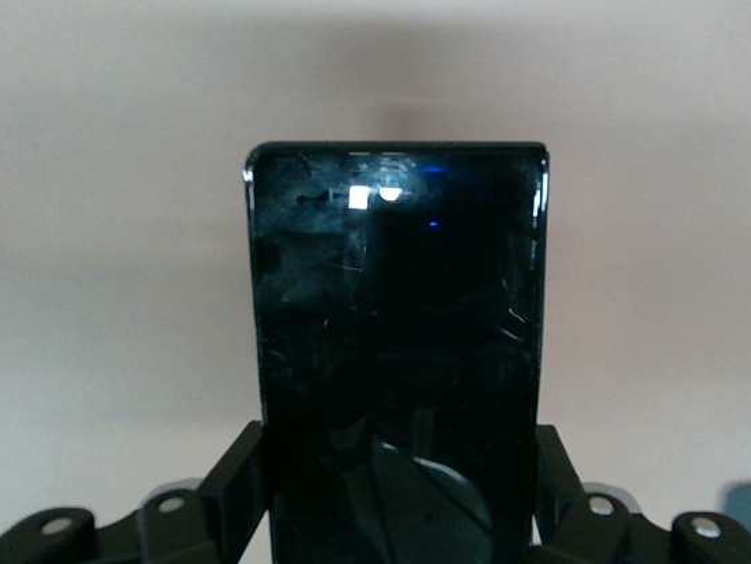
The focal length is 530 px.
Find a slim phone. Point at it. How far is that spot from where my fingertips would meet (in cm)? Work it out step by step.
Where the fingertips would meet: pixel (402, 442), depth ≈ 16.4 cm
Slim phone: pixel (396, 254), depth ≈ 12.2 cm
Forward = object depth - fingertip depth = 12.2 - 16.4 = -4.2 cm
Right of the fingertips ≈ 0.1 cm
Down from the fingertips ≈ -6.0 cm
Total distance = √(forward² + right² + down²) = √((-4.2)² + 0.1² + (-6.0)²) = 7.3 cm
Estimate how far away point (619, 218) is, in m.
0.287
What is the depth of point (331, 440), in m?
0.132
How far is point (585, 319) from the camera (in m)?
0.317
